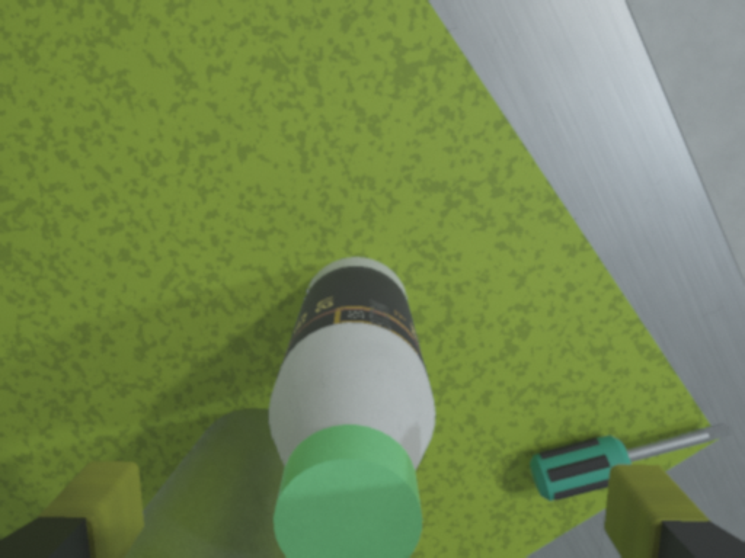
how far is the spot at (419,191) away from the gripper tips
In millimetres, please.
152 millimetres
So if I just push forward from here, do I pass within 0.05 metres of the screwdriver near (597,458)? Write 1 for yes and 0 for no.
0
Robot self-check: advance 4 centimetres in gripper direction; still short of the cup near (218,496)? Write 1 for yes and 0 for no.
1
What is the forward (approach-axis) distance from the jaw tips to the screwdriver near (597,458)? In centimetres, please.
13.2 centimetres
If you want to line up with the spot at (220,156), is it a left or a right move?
left
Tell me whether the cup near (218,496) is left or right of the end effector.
left
